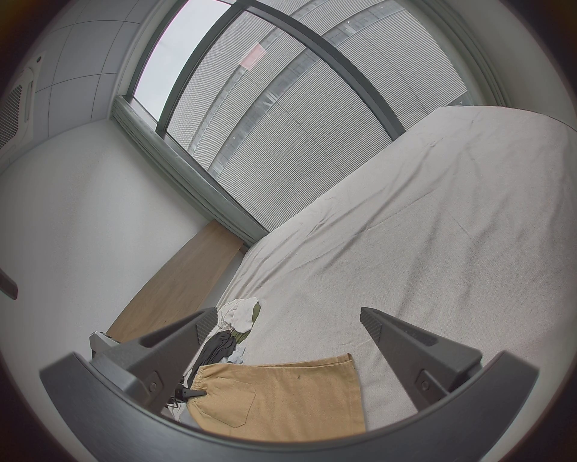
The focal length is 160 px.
<question>How far away does the surface at (387, 103) sit from the point where this was shot? No need to be exact.</question>
<answer>The depth of the surface at (387, 103) is 68 cm.</answer>
<question>How far from the camera would you say the surface at (213, 246) is? No need to be exact.</question>
<answer>The distance between the lens and the surface at (213, 246) is 129 cm.</answer>
<question>How far is the surface at (213, 246) from the surface at (239, 174)? No need to be exact.</question>
<answer>Measured in 3D, the distance from the surface at (213, 246) to the surface at (239, 174) is 68 cm.</answer>
<question>Of the surface at (355, 348) and the surface at (429, 206), which one is farther from the camera?</question>
<answer>Between the surface at (429, 206) and the surface at (355, 348), the greater distance from the camera belongs to the surface at (429, 206).</answer>
